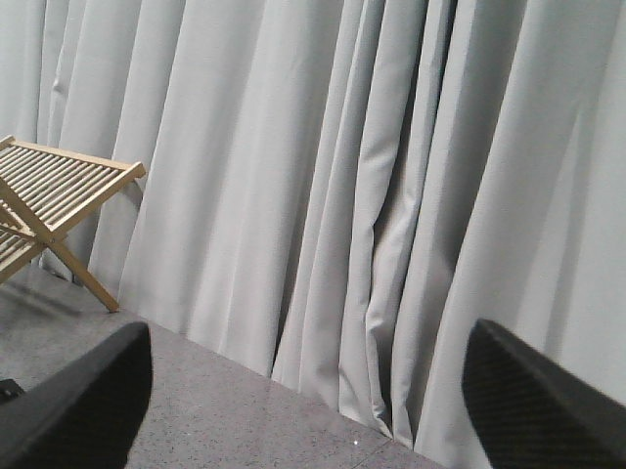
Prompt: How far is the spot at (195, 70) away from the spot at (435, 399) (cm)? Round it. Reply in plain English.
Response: The vector from the spot at (195, 70) to the spot at (435, 399) has a length of 63cm.

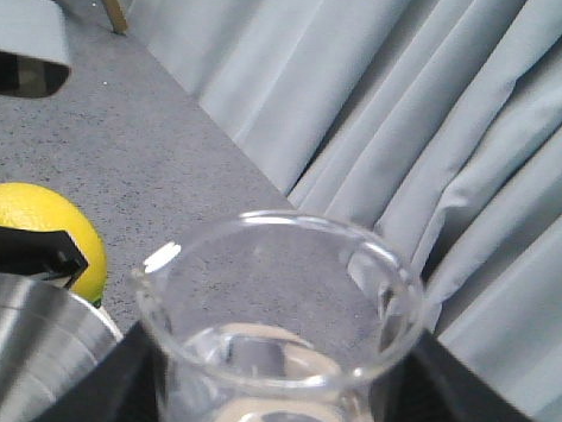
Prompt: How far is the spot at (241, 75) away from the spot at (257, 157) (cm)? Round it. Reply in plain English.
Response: The vector from the spot at (241, 75) to the spot at (257, 157) has a length of 11cm.

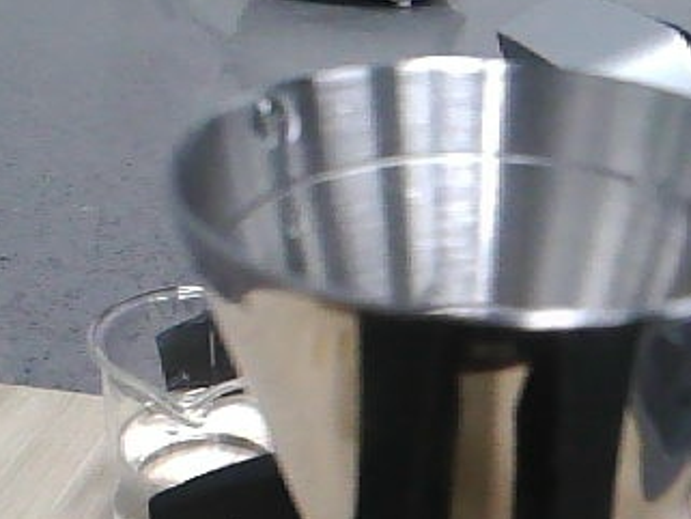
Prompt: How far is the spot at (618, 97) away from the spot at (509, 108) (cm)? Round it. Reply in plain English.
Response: The vector from the spot at (618, 97) to the spot at (509, 108) has a length of 1cm.

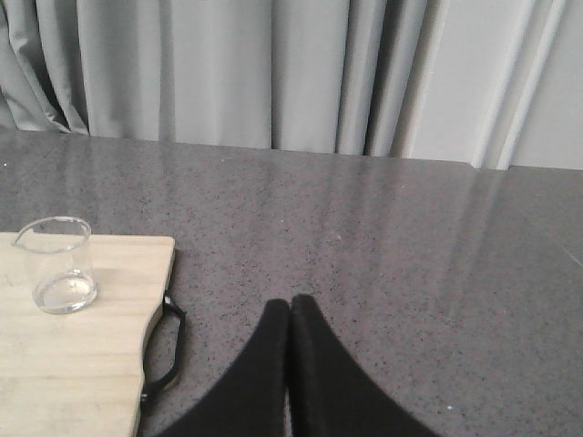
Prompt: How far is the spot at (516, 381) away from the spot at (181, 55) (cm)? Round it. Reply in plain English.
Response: The vector from the spot at (516, 381) to the spot at (181, 55) has a length of 62cm.

